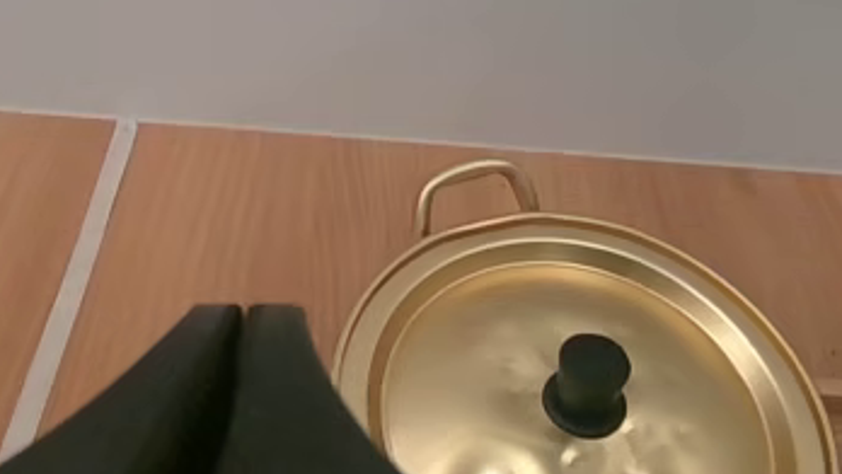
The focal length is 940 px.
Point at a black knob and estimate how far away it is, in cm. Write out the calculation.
Pixel: (591, 380)
Edge pixels: (580, 439), (592, 335)
Span in pixels = √((592 − 580)² + (439 − 335)²) = 105 px
Actual span ≈ 3.4 cm
Depth = focal length × actual span / span in pixels = 940 × 3.4 / 105 = 30.4 cm
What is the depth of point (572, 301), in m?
0.36
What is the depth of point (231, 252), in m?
0.46
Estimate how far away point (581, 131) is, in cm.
50.5
